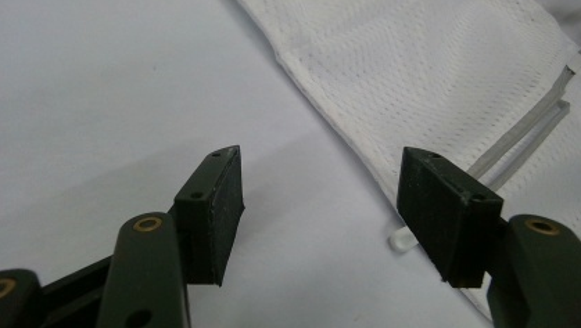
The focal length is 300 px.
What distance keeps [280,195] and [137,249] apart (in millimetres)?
87

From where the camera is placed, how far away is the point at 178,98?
148 millimetres

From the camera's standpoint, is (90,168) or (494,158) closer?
(90,168)

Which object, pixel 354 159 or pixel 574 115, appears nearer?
pixel 354 159

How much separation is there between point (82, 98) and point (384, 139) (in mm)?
156

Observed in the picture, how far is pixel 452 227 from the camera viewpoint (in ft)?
0.248

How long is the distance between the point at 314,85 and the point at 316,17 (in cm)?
5.6

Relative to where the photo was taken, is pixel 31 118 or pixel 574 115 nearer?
pixel 31 118

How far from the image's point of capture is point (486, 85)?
8.97 inches

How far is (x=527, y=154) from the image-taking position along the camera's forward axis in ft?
0.693

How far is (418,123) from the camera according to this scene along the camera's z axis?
0.622 ft

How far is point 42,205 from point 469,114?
245 millimetres

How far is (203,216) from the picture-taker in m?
0.073

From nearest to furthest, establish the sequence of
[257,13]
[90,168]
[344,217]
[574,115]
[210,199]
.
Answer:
1. [210,199]
2. [90,168]
3. [344,217]
4. [257,13]
5. [574,115]

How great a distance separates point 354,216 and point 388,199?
24 mm

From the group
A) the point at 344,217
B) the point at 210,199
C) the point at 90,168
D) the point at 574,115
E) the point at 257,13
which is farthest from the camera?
the point at 574,115

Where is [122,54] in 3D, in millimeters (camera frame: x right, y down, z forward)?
(-84, -55, 149)

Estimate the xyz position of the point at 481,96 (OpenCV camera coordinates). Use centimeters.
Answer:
(14.2, -5.0, 22.1)

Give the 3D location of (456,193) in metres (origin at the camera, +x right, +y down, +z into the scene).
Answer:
(0.042, 0.007, 0.075)

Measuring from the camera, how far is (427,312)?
14.5cm

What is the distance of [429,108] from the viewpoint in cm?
19.8

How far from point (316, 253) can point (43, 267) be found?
10.6cm

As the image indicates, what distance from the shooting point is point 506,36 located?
0.266m
